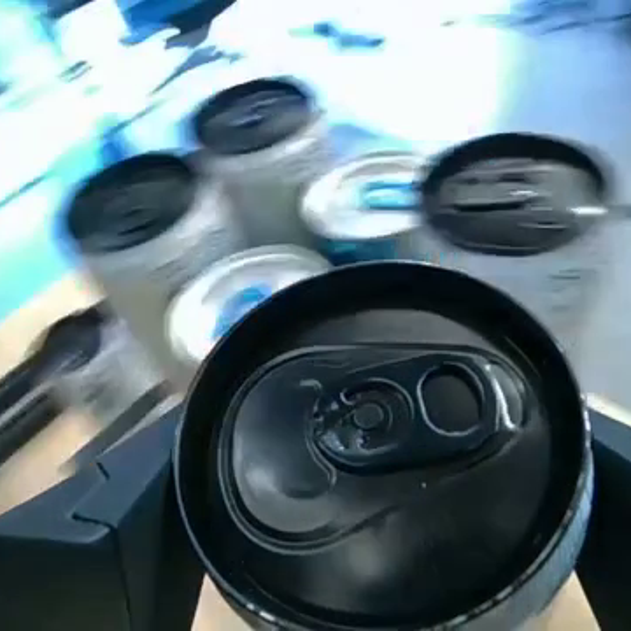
If the canned beverage located at [384, 461] should be pushed toward the lid located at [260, 111], do the fingers go on its left or right side in the camera image?
[1] right [2] left
Answer:
[1] right
If the picture were mirrored top-to-bottom, would the lid located at [260, 111] then sit nearer the bottom edge than the canned beverage located at [384, 461]?
[1] yes [2] no
Answer:
[1] yes
Moving your eyes downward from the top of the picture, which do you hit first: the lid located at [260, 111] or the canned beverage located at [384, 461]?
[1] the lid [2] the canned beverage
Answer:
[1] the lid
Is it wrong to say that the canned beverage located at [384, 461] sits right of the lid located at [260, 111] from the camera's point of view?
[1] no [2] yes
Answer:
[1] no
For which would a laser rangefinder at the camera measure a longer light flight time: the lid located at [260, 111] or the canned beverage located at [384, 461]?
[1] the canned beverage [2] the lid
Answer:
[2] the lid
